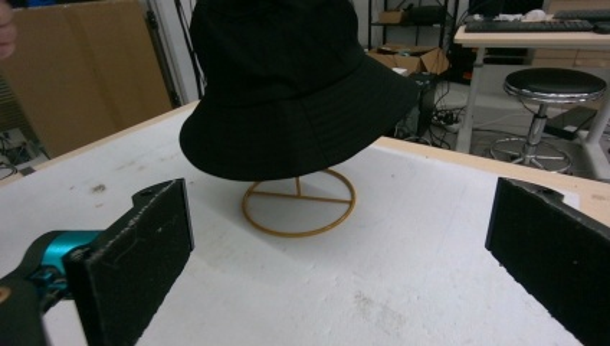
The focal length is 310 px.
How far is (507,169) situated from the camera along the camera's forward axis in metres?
0.449

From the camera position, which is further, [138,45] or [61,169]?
[138,45]

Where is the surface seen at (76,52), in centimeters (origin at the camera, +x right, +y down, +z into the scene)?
(-109.7, -58.3, 149.4)

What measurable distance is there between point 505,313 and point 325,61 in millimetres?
264

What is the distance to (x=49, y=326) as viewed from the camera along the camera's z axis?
0.971ft

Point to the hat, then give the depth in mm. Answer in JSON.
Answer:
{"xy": [288, 87], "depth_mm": 260}

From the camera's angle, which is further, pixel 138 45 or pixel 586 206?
pixel 138 45

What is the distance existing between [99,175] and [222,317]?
40.2 cm

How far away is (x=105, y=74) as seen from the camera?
63.08 inches

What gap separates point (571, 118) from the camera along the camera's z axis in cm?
176.3

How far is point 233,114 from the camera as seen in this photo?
284 millimetres

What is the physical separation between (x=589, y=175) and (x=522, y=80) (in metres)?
0.514

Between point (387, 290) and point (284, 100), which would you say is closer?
point (284, 100)

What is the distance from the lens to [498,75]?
5.208ft

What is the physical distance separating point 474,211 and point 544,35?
1.184m

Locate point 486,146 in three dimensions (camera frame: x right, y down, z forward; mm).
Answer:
(1001, -150, 1701)

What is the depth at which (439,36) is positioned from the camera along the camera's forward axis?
2.632m

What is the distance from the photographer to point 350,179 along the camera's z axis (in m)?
0.460
